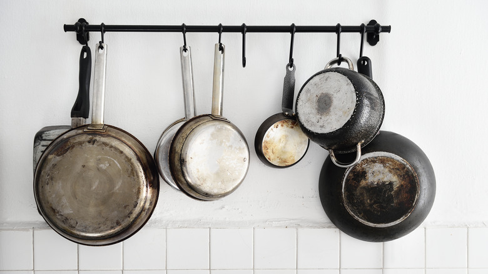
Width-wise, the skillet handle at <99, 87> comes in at 2.7 cm.
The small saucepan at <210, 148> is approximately 18.7 cm in width.
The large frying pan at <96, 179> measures 28.8 cm across.
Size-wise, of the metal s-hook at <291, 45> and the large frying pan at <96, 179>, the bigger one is the large frying pan.
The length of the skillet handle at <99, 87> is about 20.0 cm.
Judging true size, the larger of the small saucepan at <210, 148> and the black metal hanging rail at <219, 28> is the black metal hanging rail.
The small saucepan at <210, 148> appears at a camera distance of 97.0 cm.
